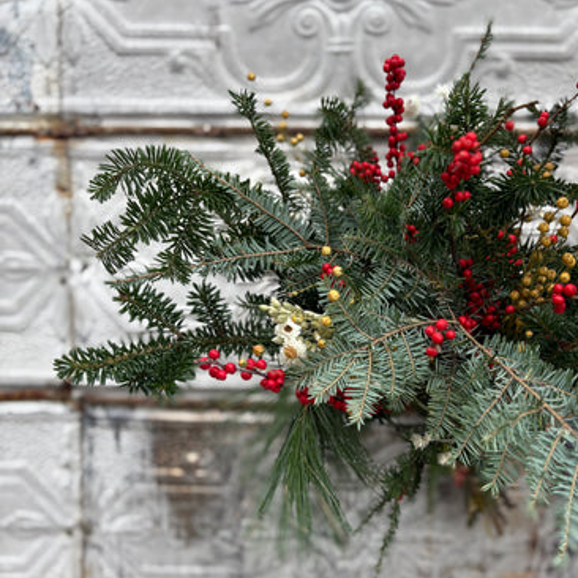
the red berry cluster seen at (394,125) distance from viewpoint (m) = 0.71
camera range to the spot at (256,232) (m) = 0.69
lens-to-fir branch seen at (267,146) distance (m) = 0.69
